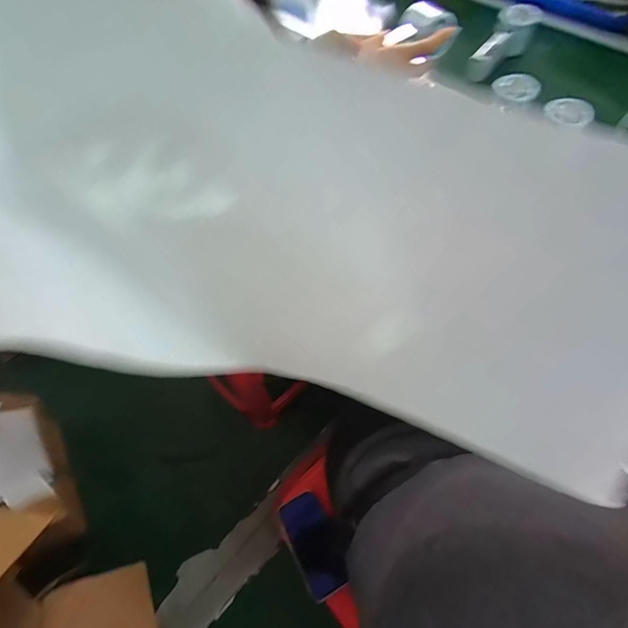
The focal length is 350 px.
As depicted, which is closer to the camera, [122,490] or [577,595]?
[577,595]

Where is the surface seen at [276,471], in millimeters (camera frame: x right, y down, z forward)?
(-108, 456, 1024)

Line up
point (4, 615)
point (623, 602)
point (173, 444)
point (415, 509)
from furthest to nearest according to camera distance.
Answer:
point (173, 444) > point (4, 615) > point (415, 509) > point (623, 602)

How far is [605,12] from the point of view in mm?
699

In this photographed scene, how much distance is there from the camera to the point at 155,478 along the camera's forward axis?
36.63 inches

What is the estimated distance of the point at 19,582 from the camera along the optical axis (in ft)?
2.187

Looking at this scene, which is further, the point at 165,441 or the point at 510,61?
the point at 165,441

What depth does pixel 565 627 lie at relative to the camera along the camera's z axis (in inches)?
6.59

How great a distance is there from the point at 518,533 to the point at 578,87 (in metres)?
1.027

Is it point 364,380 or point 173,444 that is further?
point 173,444

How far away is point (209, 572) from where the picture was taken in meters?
0.899

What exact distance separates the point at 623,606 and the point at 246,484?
3.144 ft

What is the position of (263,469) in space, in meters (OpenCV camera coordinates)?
(-0.147, 0.451, 1.021)

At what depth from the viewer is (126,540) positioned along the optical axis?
84.7 centimetres

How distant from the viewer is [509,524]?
8.70 inches

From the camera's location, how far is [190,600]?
2.799 ft

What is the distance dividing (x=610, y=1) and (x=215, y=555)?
1.543 meters

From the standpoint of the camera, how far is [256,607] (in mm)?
871

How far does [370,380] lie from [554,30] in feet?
3.011

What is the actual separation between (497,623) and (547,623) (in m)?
0.023

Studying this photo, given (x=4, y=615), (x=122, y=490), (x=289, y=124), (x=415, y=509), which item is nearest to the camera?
(x=289, y=124)

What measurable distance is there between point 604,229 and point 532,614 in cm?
39.2

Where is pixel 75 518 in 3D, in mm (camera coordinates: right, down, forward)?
(-546, 469, 806)
